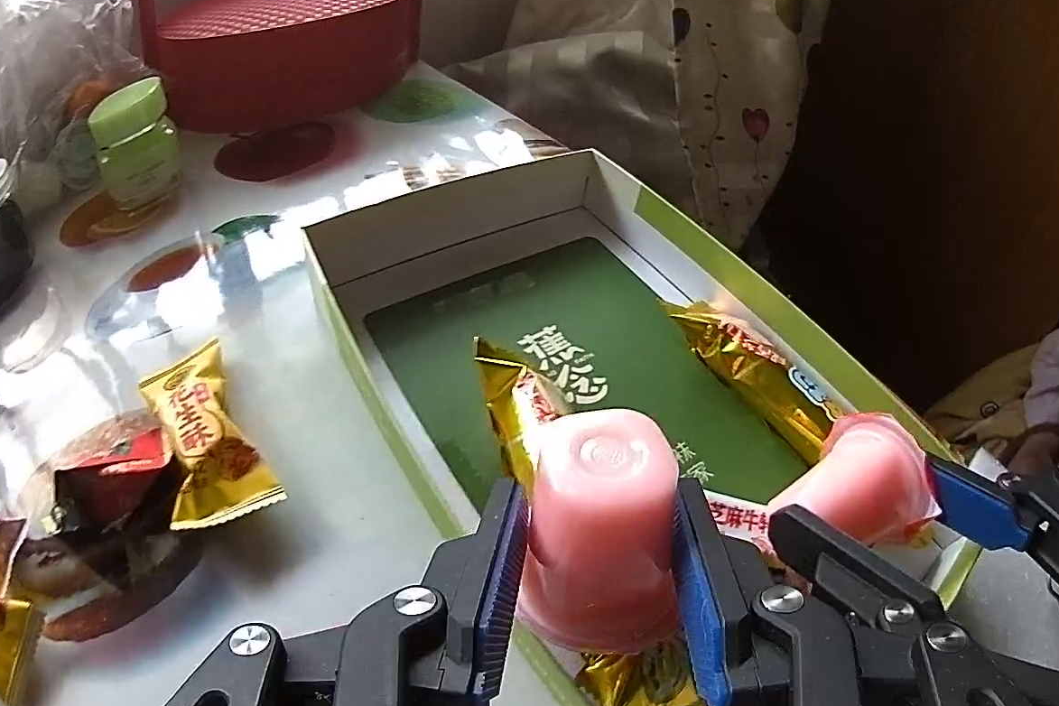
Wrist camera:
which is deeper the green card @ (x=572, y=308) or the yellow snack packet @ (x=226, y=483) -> The green card.
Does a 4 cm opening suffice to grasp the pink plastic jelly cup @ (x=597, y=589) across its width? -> Yes.
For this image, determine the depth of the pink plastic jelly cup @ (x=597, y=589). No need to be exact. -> 10 cm.
